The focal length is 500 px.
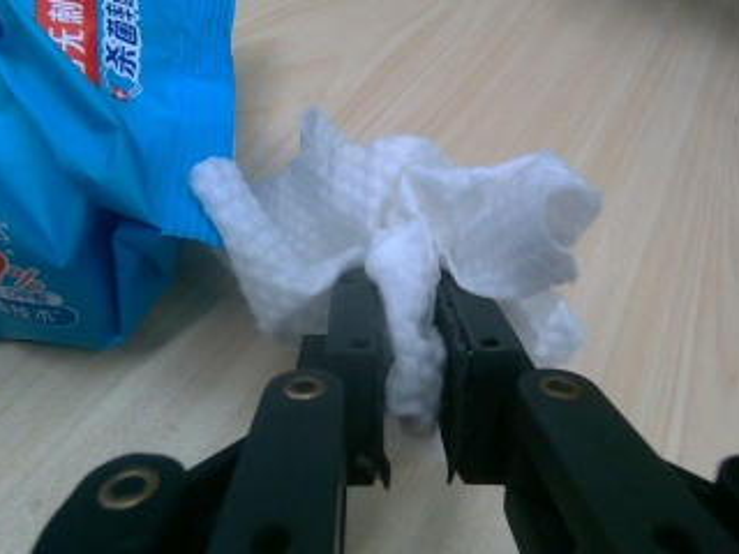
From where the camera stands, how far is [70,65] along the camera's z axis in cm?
7.9

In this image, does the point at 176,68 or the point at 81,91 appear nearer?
the point at 81,91

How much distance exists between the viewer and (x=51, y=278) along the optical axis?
8.3cm

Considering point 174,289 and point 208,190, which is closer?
point 208,190

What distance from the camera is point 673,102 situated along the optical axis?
23.3cm

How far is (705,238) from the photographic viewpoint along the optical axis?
0.19 meters

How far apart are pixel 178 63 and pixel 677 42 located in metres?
0.27

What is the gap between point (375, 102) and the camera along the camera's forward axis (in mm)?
178

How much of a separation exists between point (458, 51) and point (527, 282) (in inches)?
5.85

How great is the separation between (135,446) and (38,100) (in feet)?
0.23

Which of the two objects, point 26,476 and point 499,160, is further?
point 499,160

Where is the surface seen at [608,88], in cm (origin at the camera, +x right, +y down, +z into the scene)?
(10.6, -8.4, 22.5)

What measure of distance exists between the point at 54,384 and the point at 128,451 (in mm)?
22

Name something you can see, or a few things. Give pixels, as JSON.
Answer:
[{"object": "crumpled white wipe", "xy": [409, 236]}]

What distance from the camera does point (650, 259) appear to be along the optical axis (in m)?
0.17

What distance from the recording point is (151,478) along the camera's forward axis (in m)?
0.06

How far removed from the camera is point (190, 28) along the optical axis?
0.12 metres

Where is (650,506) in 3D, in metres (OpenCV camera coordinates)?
(0.028, 0.023, 0.050)
